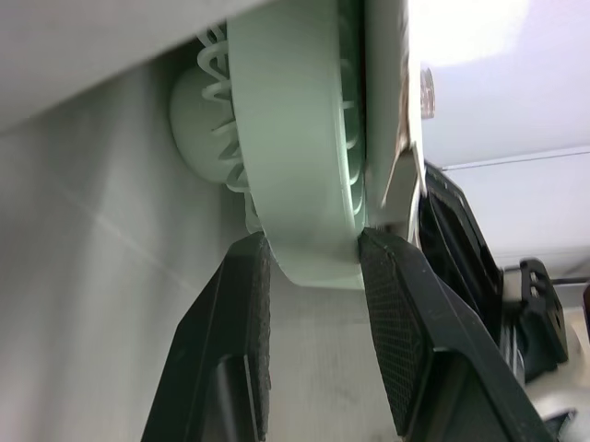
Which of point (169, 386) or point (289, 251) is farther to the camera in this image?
point (289, 251)

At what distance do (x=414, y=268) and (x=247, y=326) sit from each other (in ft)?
0.113

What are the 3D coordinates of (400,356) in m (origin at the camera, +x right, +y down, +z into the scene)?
(0.020, 0.025, 0.068)

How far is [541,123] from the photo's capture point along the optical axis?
79.8cm

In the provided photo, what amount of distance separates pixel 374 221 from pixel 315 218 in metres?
0.029

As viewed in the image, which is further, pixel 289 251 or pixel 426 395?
pixel 289 251

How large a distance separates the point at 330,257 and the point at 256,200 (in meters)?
0.026

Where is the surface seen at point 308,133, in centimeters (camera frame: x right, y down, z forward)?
(0.3, -1.7, 7.2)

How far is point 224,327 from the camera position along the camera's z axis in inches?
2.51

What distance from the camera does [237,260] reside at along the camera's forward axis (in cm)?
7.3

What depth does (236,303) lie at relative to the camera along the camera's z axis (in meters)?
0.067

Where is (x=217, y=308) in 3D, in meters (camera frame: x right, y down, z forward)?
(-0.014, 0.016, 0.067)

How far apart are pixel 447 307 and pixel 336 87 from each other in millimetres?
45

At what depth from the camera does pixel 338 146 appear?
0.073 metres

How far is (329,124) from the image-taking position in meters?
0.071

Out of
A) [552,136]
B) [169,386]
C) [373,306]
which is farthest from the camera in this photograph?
[552,136]

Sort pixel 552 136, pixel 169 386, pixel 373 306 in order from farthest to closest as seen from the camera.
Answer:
1. pixel 552 136
2. pixel 373 306
3. pixel 169 386

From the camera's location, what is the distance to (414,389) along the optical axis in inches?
2.47

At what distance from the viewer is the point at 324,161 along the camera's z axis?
75mm

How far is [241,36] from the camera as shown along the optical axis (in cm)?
6.9

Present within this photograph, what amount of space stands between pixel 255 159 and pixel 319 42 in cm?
2.6

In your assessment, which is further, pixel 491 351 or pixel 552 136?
pixel 552 136

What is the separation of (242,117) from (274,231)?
0.096ft
